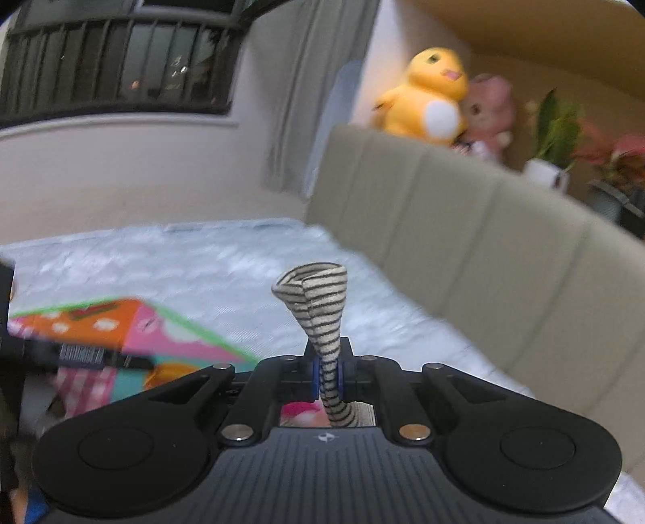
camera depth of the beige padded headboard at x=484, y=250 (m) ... 0.54
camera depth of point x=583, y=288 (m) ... 0.41
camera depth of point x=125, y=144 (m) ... 1.27
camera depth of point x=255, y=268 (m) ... 0.63
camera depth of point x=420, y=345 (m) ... 0.54
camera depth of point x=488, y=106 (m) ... 0.85
